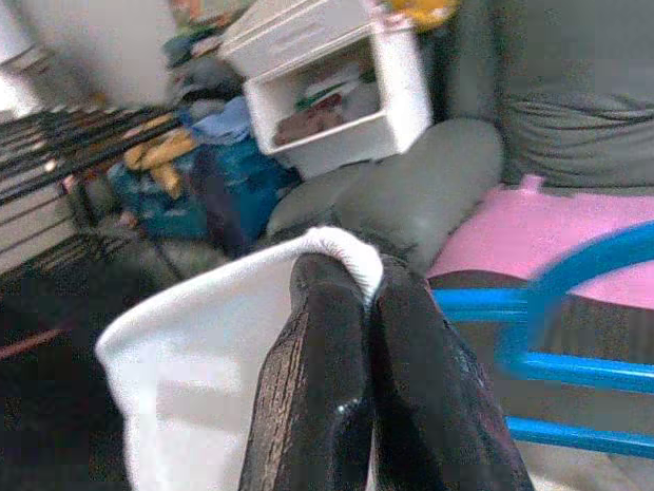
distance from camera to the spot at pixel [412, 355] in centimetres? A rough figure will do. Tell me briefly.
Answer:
Close to 6 centimetres.
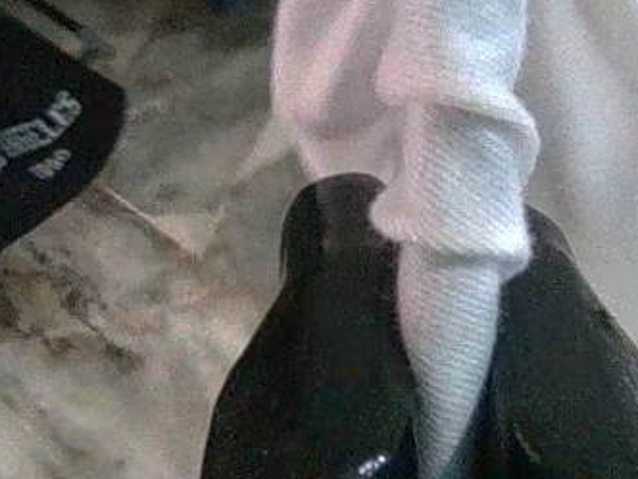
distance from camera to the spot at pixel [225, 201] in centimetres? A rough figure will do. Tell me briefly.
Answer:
Close to 99 centimetres.
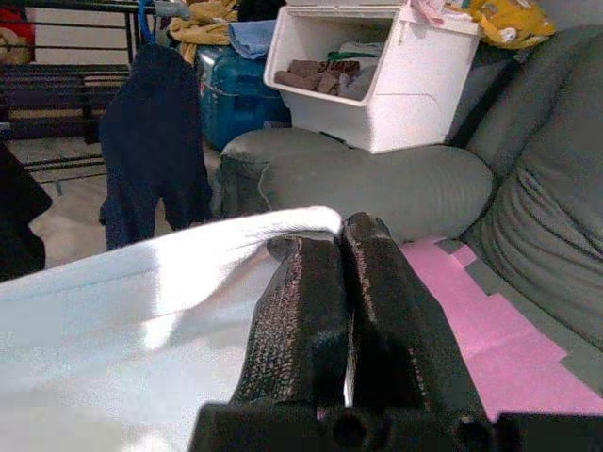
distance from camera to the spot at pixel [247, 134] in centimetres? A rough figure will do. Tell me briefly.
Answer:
Close to 89 centimetres.
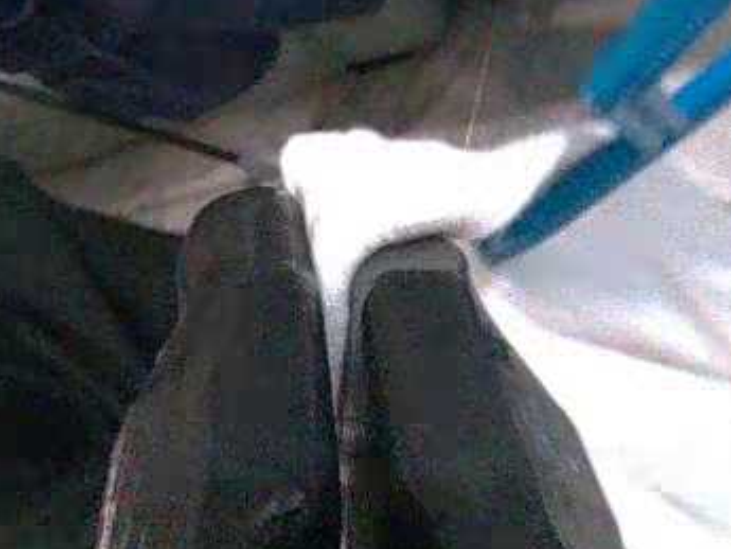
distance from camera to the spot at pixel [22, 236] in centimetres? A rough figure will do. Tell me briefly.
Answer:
Close to 52 centimetres.
